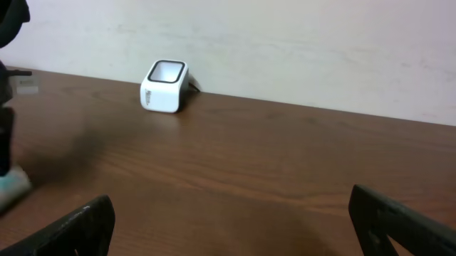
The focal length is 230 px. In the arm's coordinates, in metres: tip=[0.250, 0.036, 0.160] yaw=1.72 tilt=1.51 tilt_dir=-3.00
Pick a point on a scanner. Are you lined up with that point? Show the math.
Scanner: pixel (165, 87)
Going straight down, the gripper lands: below the picture
Gap right in the picture: about -0.125 m
Gap up in the picture: about 0.406 m
Picture right, in the arm's axes = (cos(yaw), sin(yaw)) = (cos(1.72), sin(1.72)) = (-0.149, 0.989)
Picture up, in the arm's axes = (-sin(yaw), cos(yaw)) = (-0.989, -0.149)
Move = gap right * picture right + gap up * picture up = -0.125 * (-0.149, 0.989) + 0.406 * (-0.989, -0.149) = (-0.383, -0.184) m
Target = tip + move = (0.250, 0.036) + (-0.383, -0.184) = (-0.133, -0.148) m
Distance to move = sqrt((-0.383)^2 + (-0.184)^2) = 0.425 m
Lined up (within 0.02 m)? 0.425 >= 0.02, so no
